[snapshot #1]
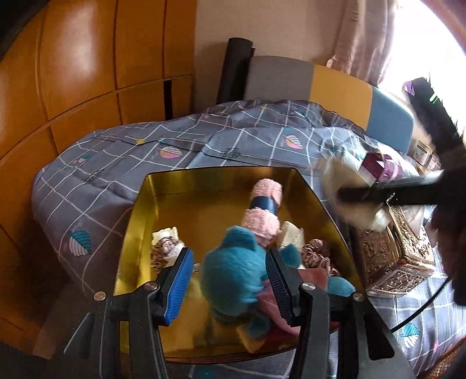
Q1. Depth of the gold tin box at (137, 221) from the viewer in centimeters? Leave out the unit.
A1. 23.5

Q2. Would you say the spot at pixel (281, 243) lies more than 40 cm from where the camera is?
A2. no

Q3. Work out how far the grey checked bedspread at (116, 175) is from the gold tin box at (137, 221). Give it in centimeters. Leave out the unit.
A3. 21.6

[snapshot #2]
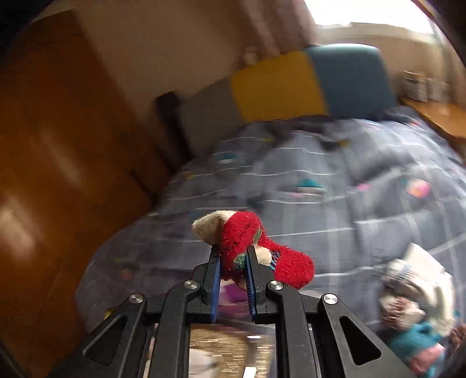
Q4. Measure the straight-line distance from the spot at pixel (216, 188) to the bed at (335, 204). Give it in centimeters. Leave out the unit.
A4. 39.1

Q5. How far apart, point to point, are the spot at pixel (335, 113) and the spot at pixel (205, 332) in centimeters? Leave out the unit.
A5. 84.6

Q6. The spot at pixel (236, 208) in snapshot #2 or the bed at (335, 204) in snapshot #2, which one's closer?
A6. bed at (335, 204) in snapshot #2

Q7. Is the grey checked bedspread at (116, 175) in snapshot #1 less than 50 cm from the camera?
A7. yes

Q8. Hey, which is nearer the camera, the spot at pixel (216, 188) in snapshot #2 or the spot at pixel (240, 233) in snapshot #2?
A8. spot at pixel (240, 233) in snapshot #2

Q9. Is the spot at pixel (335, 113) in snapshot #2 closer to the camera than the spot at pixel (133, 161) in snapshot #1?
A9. no

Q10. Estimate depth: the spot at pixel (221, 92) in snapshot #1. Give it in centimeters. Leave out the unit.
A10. 102.2

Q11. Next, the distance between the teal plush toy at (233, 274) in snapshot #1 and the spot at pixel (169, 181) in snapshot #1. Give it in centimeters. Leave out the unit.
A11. 22.9

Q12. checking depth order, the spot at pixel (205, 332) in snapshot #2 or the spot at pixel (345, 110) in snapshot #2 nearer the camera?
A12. spot at pixel (205, 332) in snapshot #2

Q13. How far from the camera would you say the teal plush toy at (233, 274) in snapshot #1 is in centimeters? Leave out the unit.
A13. 13.0

